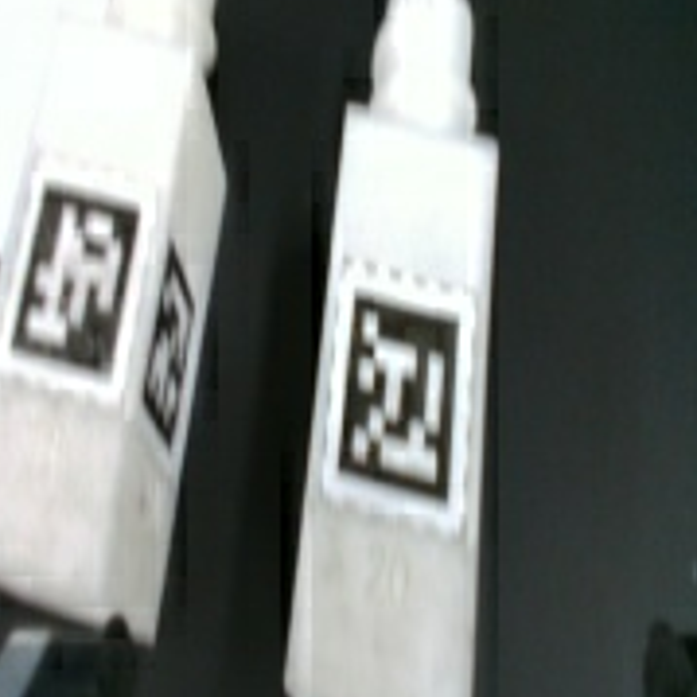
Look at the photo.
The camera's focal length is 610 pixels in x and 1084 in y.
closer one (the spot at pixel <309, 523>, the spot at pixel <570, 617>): the spot at pixel <309, 523>
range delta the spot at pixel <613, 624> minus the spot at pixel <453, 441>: 0.023 m
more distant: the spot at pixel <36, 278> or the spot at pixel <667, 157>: the spot at pixel <667, 157>
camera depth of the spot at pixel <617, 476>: 0.139 m
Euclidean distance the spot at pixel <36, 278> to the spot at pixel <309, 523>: 0.059 m
